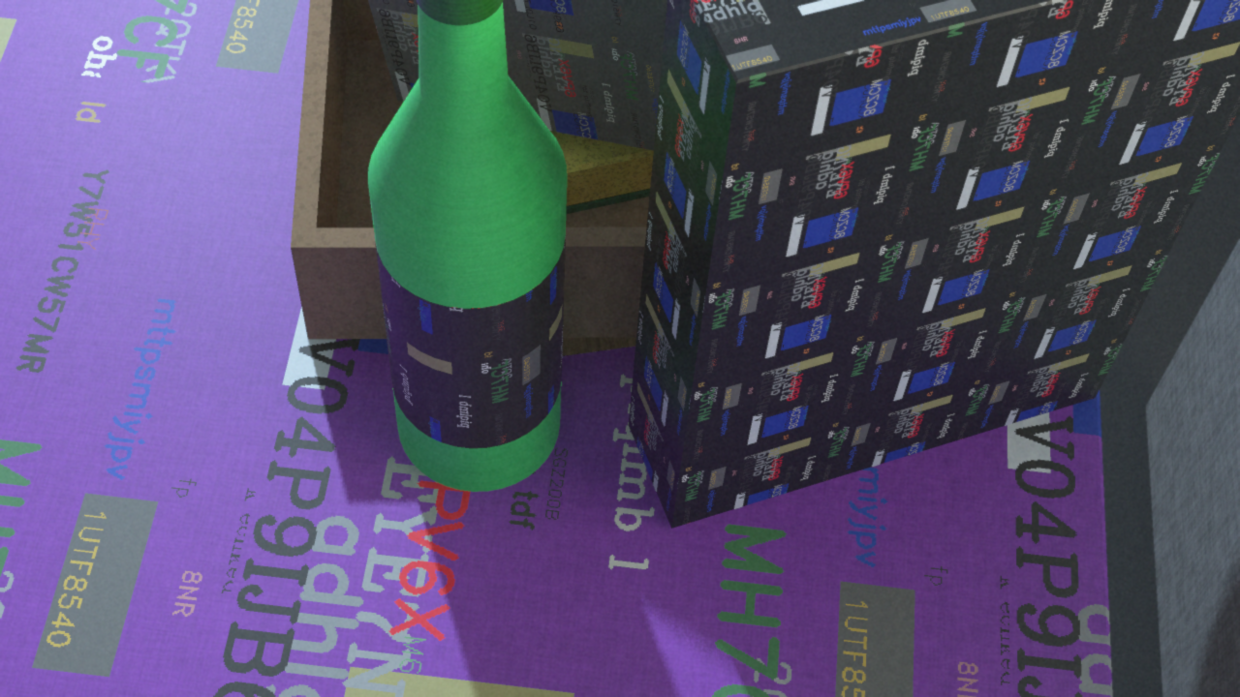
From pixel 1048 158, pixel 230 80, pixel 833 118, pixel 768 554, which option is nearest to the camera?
pixel 833 118

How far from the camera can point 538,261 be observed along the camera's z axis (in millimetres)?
696

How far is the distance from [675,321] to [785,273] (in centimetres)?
6.1

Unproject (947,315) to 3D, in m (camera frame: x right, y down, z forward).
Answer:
(0.135, -0.014, 0.744)

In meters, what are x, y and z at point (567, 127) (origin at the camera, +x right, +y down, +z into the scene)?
(-0.025, -0.106, 0.865)

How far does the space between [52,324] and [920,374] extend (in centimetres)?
41.1

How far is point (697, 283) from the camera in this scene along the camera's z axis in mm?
670

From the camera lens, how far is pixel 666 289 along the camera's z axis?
28.11 inches

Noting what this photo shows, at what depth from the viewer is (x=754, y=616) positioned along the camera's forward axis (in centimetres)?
80.0

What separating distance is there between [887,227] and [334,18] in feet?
1.160

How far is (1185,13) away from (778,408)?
234 mm

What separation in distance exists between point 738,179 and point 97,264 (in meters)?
0.406

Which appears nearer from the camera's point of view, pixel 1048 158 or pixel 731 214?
pixel 731 214

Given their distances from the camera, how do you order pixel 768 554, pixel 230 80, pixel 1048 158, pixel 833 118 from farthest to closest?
pixel 230 80, pixel 768 554, pixel 1048 158, pixel 833 118

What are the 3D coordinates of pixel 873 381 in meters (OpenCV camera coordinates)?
(0.108, 0.014, 0.770)

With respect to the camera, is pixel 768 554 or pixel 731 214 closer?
pixel 731 214

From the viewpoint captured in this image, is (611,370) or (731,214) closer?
(731,214)

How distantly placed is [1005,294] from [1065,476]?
0.450 ft

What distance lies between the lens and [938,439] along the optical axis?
844 millimetres

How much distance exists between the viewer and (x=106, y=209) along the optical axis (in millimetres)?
905

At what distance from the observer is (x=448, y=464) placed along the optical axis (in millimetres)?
809

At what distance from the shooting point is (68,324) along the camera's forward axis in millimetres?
867

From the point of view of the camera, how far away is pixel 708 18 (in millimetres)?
578
